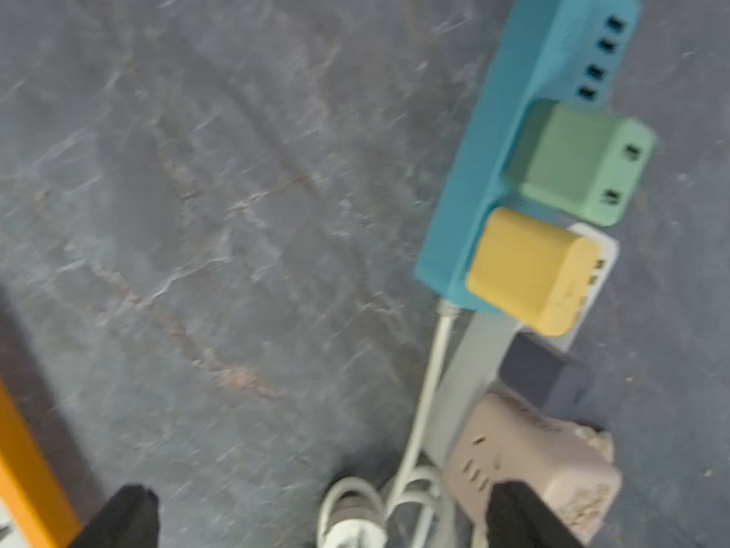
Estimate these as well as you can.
Compared with the fingertips, the yellow plug at (531, 272) sits off to the side by 96 mm right.
The side offset from the fingertips to the green plug at (582, 151) works out to 111 mm right.
From where the picture was taken, the yellow plug at (531, 272) is about 222 mm away.
